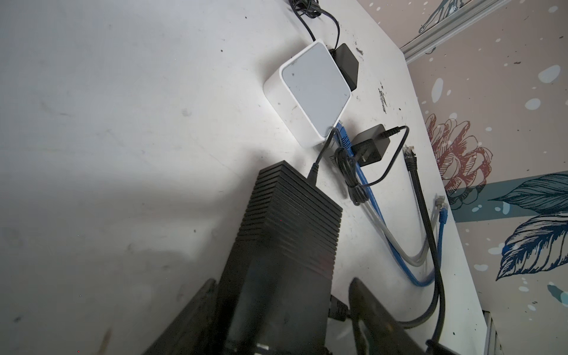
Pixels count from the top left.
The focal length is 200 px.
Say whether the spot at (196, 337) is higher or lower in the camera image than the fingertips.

Lower

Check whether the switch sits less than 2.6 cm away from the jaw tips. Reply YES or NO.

NO

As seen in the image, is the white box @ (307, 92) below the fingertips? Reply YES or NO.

NO

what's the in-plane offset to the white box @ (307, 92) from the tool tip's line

2.3 cm to the right and 6.9 cm up

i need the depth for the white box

About 17.1 cm

